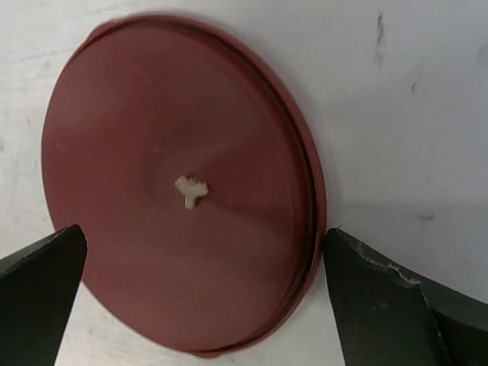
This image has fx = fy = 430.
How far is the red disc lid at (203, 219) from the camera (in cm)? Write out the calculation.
Real span ≈ 13.9 cm
Edge pixels: (101, 27), (264, 334)
Span in the image = √((264 − 101)² + (334 − 27)²) = 348 px
Depth = focal length × real span ÷ span in the image = 430 × 13.9 ÷ 348 = 17.2 cm
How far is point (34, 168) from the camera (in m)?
0.23
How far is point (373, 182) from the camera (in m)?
0.14
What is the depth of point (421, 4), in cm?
12.0
